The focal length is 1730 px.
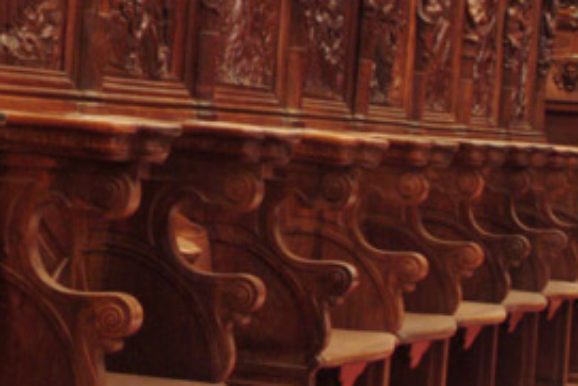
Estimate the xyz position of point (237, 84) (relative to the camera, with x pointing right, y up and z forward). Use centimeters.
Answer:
(-16, 33, 529)

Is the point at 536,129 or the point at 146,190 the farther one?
the point at 536,129

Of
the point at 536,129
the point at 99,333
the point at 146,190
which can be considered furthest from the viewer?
the point at 536,129

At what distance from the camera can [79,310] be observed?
3270mm

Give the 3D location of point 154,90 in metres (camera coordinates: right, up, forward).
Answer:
(-0.37, 0.28, 4.72)

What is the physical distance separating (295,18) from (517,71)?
3.44 m

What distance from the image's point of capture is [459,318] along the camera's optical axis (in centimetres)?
600

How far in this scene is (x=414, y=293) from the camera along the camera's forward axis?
6.00 m

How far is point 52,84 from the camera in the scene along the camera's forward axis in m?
4.14

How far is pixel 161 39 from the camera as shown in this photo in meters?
4.76

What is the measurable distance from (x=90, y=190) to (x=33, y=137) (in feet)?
0.67

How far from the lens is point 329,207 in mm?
4802

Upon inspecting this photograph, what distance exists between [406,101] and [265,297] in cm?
271

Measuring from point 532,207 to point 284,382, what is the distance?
136 inches

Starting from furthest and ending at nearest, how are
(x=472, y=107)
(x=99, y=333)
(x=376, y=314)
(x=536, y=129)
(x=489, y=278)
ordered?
1. (x=536, y=129)
2. (x=472, y=107)
3. (x=489, y=278)
4. (x=376, y=314)
5. (x=99, y=333)

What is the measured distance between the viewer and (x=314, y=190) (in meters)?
4.77

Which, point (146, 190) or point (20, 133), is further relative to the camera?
point (146, 190)

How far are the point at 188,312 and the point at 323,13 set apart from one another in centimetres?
213

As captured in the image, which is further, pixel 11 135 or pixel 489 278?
pixel 489 278

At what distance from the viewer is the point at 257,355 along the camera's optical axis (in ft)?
15.2

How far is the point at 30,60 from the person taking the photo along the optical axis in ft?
13.4

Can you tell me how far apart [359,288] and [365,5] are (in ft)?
4.55

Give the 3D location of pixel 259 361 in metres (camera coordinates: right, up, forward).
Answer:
(-0.08, -0.45, 4.63)
